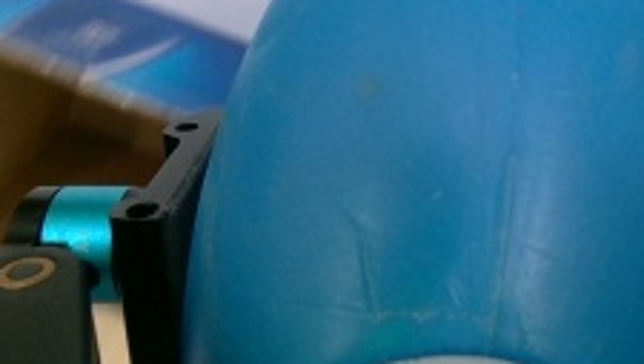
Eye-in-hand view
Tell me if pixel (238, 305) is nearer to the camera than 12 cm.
yep
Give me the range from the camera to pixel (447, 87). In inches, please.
2.7 in
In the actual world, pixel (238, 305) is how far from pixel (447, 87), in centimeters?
3.4 cm
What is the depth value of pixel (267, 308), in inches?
2.7 in
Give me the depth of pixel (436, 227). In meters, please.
0.066 m
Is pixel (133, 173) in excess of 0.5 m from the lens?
nope
